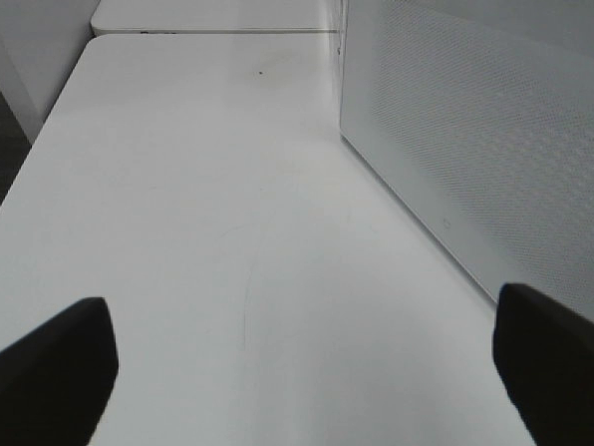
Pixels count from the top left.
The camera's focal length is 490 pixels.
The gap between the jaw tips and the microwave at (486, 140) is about 26.5 centimetres.
